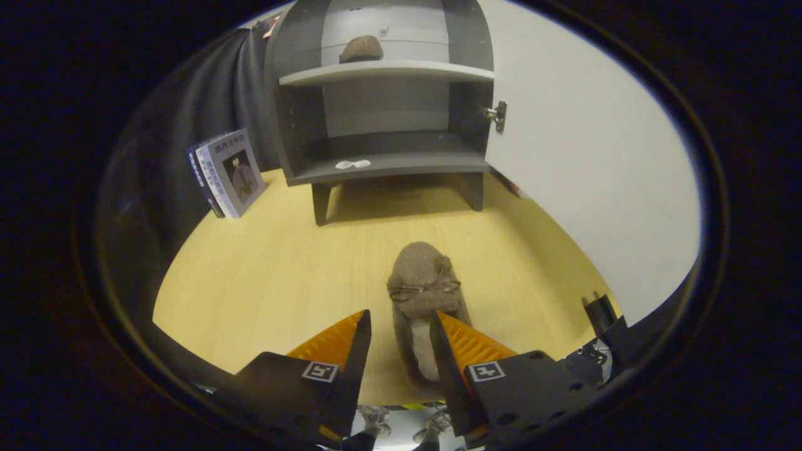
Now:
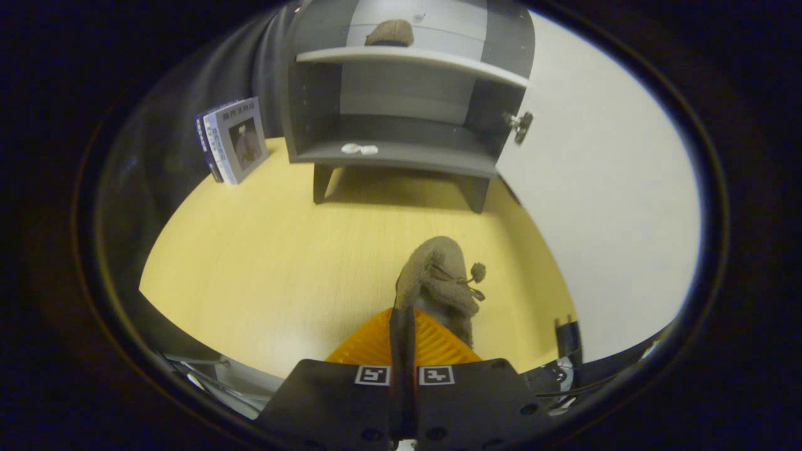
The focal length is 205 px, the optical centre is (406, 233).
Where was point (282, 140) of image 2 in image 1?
[277, 171]
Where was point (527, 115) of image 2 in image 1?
[501, 104]
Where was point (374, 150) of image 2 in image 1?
[367, 163]
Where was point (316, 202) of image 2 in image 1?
[318, 224]
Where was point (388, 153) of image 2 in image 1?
[381, 163]
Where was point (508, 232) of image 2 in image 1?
[513, 224]
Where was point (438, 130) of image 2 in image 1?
[423, 139]
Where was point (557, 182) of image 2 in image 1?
[546, 159]
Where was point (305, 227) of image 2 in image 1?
[312, 247]
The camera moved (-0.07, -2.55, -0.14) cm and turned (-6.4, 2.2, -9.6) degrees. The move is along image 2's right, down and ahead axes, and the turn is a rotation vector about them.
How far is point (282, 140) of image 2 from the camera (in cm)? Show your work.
In image 1: (277, 171)
Lens distortion: too large to triangulate
Depth by eye ≈ 60.6 cm
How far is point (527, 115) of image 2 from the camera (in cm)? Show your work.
In image 1: (501, 104)
Lens distortion: too large to triangulate
Depth by eye ≈ 20.9 cm
